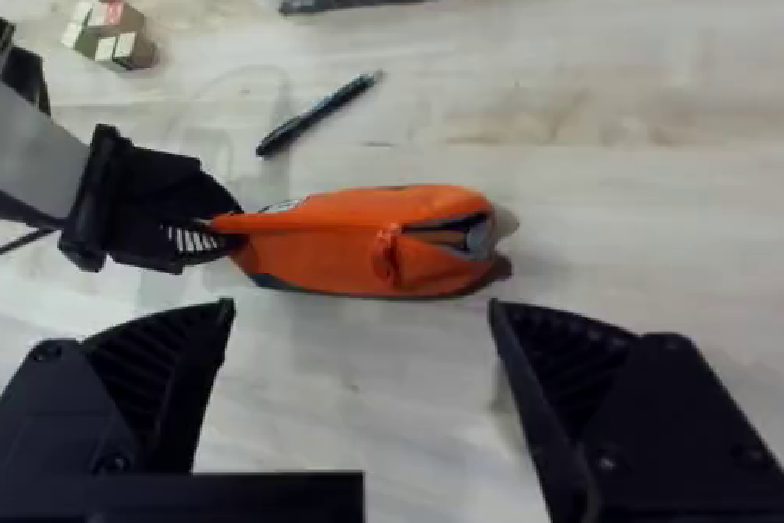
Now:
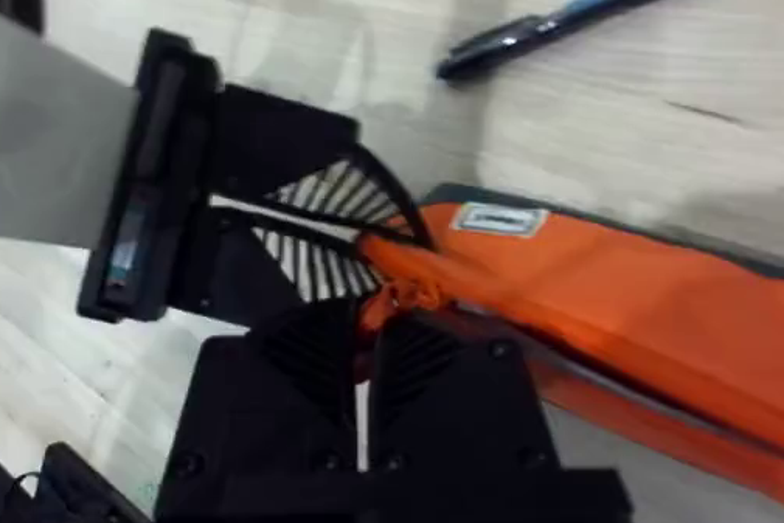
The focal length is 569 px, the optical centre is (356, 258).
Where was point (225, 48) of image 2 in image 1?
hidden
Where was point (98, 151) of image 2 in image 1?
[69, 167]
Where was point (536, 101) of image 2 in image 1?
[306, 156]
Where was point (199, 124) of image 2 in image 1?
[116, 160]
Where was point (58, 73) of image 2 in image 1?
[54, 130]
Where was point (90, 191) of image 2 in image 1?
[66, 184]
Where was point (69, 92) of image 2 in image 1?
[58, 139]
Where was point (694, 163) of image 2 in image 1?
[377, 167]
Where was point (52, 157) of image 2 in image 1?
[50, 163]
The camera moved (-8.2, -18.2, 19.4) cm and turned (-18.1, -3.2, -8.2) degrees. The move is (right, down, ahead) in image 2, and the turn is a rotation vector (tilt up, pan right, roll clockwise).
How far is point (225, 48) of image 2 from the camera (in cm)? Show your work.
Match in image 1: hidden, so can't triangulate
Depth by eye ≈ 38.5 cm
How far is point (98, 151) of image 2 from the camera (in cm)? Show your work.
Match in image 1: (69, 167)
Lens distortion: small
Corrected for the turn = (69, 167) rotated by (18.1, 3.2, 8.2) degrees = (107, -72)
Disparity in y = -72 − 151 = -223 px
Pixels from centre = -72 − 258 = -330 px
Depth = (focal length × move down − pixels from centre × move ahead) / disparity = (569 × (-18.2) − (-330) × 19.4) / (-223) = (-10355.8 − (-6402)) / (-223) = -3953.8 / (-223) = 17.7 cm
